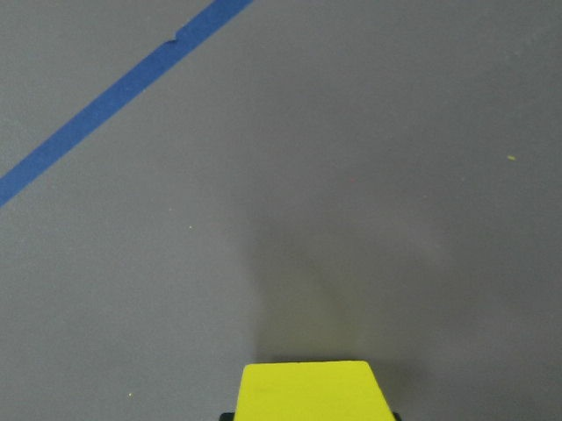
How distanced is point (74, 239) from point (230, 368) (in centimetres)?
8.9

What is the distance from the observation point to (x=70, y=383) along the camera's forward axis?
186 millimetres

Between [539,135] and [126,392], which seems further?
[126,392]

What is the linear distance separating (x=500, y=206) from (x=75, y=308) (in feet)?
0.609

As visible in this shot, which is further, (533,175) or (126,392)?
(126,392)

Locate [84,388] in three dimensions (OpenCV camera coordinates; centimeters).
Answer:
(-8.9, 8.0, 18.5)

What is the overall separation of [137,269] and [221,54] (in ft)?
0.322

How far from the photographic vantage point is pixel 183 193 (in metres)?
0.173

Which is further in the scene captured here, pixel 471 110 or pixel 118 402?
pixel 118 402

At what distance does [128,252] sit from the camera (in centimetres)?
17.8

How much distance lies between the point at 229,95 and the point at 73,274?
0.345ft

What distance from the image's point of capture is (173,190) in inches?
6.83

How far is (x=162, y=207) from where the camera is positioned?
0.175 metres

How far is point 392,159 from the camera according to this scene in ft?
0.534

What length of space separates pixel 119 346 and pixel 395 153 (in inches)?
5.72

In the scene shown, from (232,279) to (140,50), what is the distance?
104 mm

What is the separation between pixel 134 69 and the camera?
0.561 ft

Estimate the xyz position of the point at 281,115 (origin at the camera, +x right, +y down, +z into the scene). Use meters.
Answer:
(0.000, -0.040, 0.166)

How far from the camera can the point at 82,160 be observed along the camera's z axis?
0.177 metres

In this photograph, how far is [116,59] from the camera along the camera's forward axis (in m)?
0.172

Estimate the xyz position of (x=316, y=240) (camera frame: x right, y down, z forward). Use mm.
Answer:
(15, 12, 168)
